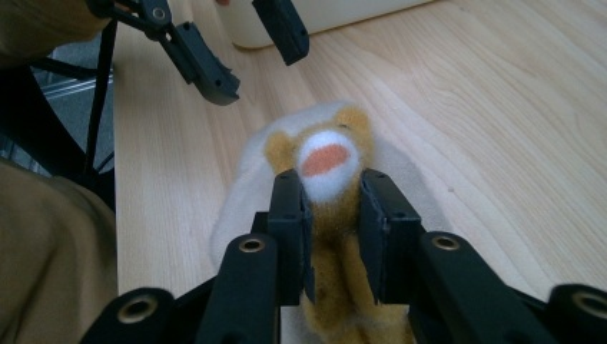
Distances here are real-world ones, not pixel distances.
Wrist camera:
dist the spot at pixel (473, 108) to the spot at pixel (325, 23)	15.5 centimeters.
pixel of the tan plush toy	(329, 215)
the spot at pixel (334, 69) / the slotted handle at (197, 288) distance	No slotted handle in this image.
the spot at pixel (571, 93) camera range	24.7 centimeters.
